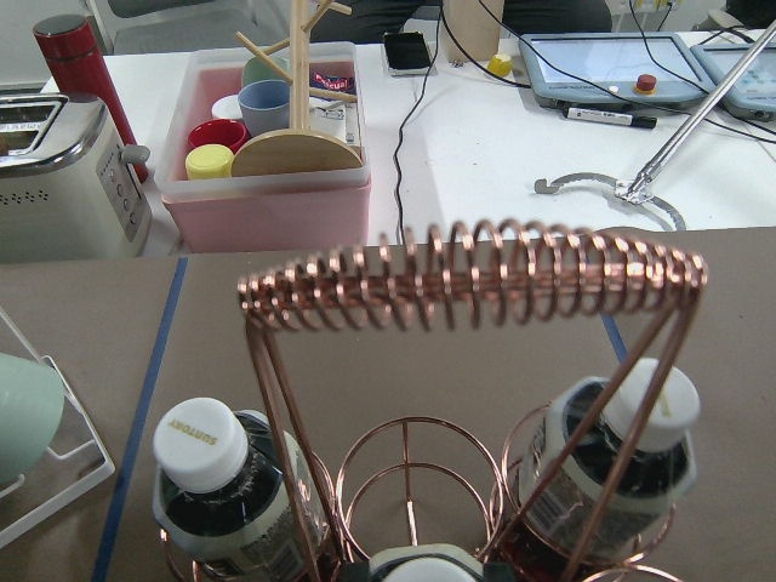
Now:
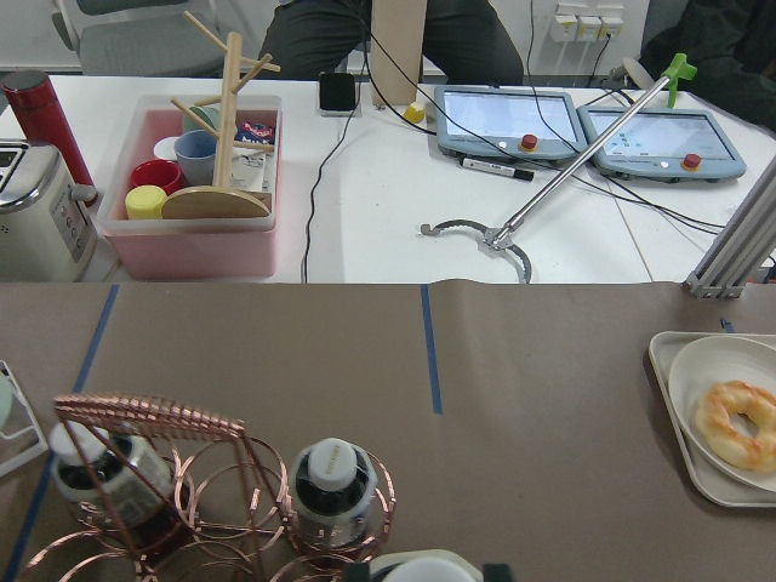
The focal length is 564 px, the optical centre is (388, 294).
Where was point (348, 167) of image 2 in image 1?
[434, 126]
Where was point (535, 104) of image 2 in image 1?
[642, 46]
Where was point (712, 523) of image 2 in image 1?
out of view
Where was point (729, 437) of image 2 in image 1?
out of view
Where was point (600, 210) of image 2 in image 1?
[745, 154]
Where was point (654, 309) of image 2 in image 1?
out of view
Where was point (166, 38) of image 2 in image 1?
[202, 33]
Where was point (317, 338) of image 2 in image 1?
[452, 309]
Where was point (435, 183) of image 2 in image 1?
[540, 137]
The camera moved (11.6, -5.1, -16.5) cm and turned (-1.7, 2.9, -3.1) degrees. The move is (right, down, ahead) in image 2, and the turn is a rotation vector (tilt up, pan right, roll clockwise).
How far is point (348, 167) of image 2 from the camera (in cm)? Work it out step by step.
Same point in image 1: (434, 126)
Lens distortion: small
Corrected for the turn = (434, 126) rotated by (1.7, -2.9, 3.1) degrees = (415, 110)
Shift in x = 415 - 348 = 67 px
Pixels from centre = 415 - 388 = 27 px
Depth = (focal length · move right - pixels from centre · move ahead) / shift = (564 · 11.6 - 27 · (-16.5)) / 67 = (6542.4 - (-445.5)) / 67 = 6987.9 / 67 = 104.3 cm
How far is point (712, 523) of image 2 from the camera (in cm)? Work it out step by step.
Same point in image 1: out of view, so can't triangulate
Depth ≈ 55.8 cm
